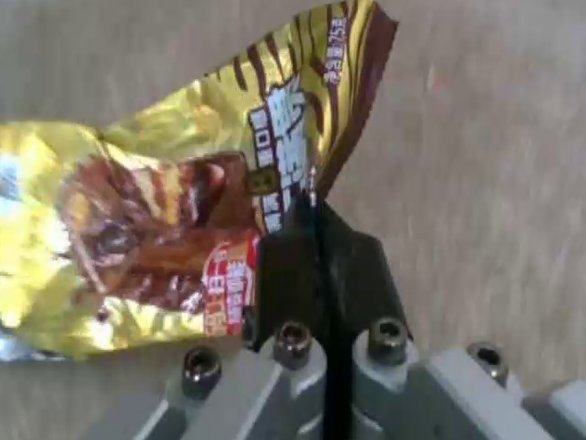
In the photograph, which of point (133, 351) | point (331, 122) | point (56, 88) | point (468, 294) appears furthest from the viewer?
point (56, 88)

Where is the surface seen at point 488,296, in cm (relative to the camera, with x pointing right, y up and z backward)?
(8.8, -2.6, -20.8)

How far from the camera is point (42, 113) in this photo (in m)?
0.236

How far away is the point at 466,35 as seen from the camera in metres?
0.306

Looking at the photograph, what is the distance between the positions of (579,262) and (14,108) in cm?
29.4

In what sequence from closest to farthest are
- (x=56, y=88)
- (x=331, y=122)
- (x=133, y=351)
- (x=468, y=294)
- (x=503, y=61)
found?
(x=331, y=122)
(x=133, y=351)
(x=468, y=294)
(x=56, y=88)
(x=503, y=61)

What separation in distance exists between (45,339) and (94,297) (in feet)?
0.070

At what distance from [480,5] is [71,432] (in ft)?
1.053

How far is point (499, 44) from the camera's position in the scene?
304mm

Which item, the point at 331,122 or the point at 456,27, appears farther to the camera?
the point at 456,27

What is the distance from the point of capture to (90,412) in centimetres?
16.3

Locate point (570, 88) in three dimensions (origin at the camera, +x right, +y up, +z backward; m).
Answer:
(0.171, 0.061, -0.287)

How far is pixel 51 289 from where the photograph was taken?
0.550 feet

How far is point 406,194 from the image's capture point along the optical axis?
0.233 metres

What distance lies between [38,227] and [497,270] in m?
0.200

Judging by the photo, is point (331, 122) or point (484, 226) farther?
point (484, 226)

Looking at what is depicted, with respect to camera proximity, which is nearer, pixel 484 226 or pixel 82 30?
pixel 484 226

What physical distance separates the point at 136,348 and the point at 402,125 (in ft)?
0.548

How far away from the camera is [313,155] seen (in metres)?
0.150

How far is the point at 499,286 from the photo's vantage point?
211mm

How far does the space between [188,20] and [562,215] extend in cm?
23.1

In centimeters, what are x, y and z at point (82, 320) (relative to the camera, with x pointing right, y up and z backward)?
(-7.9, -2.8, -16.5)

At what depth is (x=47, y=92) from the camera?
0.803 feet
